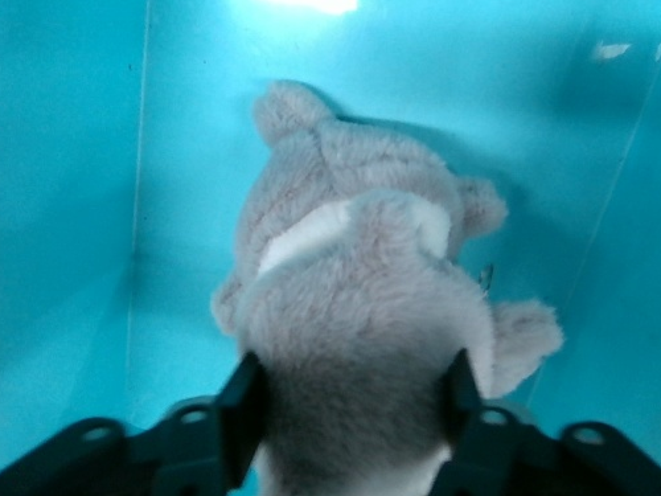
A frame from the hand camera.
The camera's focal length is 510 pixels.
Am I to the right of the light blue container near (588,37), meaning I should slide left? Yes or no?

no

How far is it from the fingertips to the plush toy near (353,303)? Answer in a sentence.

Right now, the plush toy near (353,303) is 1.8 inches from the gripper tips.

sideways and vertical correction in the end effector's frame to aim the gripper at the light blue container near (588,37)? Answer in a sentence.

The alignment correction needed for the light blue container near (588,37) in the gripper's frame is 3.7 inches right and 4.9 inches up.

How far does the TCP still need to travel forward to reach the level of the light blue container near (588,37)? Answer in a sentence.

The light blue container near (588,37) lies ahead of the gripper tips, along the gripper axis, by 2.4 inches.

